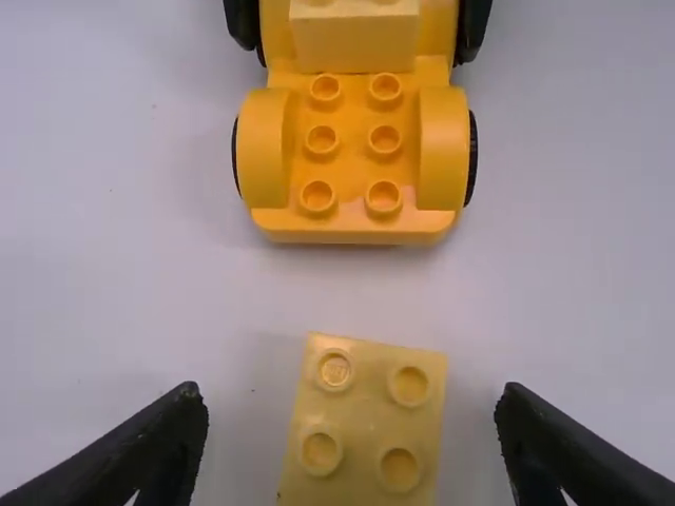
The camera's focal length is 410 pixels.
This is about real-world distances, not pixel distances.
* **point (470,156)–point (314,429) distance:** 2.9 inches
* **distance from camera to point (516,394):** 3.2 inches
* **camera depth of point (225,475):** 4.1 inches
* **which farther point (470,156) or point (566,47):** point (566,47)
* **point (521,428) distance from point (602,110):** 4.3 inches
